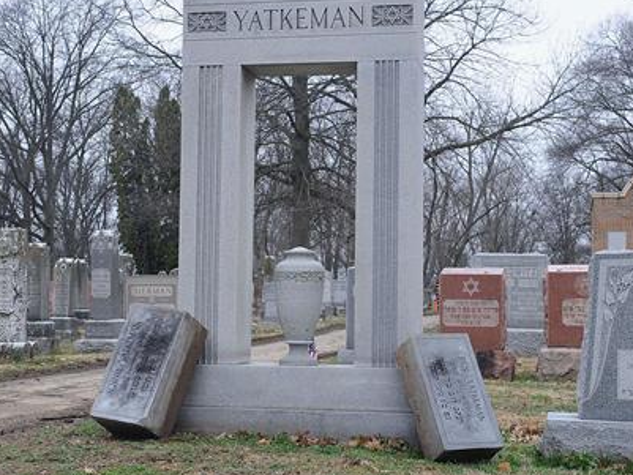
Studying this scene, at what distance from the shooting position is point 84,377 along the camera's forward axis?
15956 mm

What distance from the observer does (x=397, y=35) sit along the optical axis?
8.39 meters

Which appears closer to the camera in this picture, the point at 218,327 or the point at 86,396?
the point at 218,327

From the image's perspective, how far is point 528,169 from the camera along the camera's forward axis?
33885 mm

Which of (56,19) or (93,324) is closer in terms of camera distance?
(93,324)

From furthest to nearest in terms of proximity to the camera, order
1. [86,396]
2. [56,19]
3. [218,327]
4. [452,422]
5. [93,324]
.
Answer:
[56,19], [93,324], [86,396], [218,327], [452,422]

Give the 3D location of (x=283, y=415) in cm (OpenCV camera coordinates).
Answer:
(-28, 151, 828)

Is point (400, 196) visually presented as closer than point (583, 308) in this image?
Yes

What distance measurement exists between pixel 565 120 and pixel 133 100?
77.8 feet

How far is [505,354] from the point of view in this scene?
14.8m

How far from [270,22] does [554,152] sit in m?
34.8

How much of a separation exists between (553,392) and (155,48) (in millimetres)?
15307

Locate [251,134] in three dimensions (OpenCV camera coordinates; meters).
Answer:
(-0.60, -0.96, 9.14)

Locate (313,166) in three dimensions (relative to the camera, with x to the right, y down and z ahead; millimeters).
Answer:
(-77, -1827, 25072)

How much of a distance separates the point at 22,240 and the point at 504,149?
13.2 metres

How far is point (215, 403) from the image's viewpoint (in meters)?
8.45

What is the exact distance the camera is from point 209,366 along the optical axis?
858 cm

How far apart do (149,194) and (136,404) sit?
107ft

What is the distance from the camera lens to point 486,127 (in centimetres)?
2507

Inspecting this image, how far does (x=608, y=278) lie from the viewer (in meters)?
7.53

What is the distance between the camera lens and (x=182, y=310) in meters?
8.61

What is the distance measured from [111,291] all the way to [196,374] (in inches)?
606

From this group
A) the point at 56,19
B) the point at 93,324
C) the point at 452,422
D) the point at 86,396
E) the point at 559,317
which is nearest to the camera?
the point at 452,422
